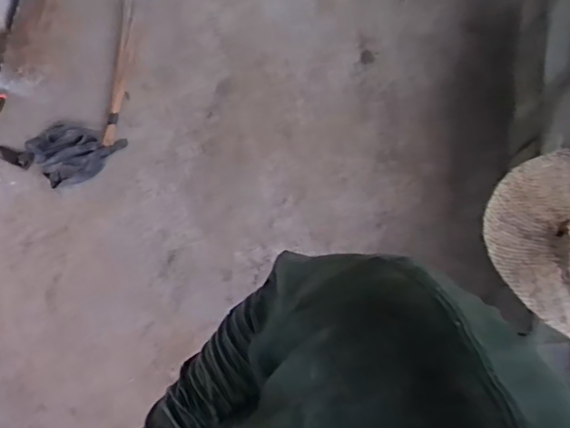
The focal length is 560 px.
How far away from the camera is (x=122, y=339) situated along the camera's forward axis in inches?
63.49

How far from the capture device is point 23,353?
1.627 meters

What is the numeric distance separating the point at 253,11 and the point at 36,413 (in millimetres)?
1455

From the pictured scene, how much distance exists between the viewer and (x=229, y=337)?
0.528 m

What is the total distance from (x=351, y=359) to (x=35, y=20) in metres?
2.126

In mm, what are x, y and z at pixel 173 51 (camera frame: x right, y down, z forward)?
(-418, -609, 2030)

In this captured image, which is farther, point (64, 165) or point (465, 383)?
point (64, 165)

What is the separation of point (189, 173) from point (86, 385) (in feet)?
2.295

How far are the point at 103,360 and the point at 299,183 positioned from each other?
31.20 inches

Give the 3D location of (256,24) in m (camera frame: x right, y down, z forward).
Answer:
(-0.102, -0.661, 1.913)

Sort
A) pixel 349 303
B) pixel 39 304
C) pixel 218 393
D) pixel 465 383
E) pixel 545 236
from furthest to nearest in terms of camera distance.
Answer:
1. pixel 39 304
2. pixel 545 236
3. pixel 218 393
4. pixel 349 303
5. pixel 465 383

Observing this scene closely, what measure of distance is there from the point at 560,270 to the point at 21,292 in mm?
1424

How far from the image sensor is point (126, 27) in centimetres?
183.5

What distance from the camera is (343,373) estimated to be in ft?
0.831

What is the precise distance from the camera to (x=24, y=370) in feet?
5.101

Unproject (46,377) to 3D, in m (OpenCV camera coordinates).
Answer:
(-0.684, 0.468, 1.545)

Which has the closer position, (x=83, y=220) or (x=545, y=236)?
(x=545, y=236)

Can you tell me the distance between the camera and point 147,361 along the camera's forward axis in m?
1.628

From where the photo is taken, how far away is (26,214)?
1.734m

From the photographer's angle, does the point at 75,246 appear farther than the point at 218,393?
Yes

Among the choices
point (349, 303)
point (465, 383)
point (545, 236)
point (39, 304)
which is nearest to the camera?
point (465, 383)

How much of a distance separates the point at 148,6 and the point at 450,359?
1987mm

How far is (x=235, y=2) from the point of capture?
1902mm
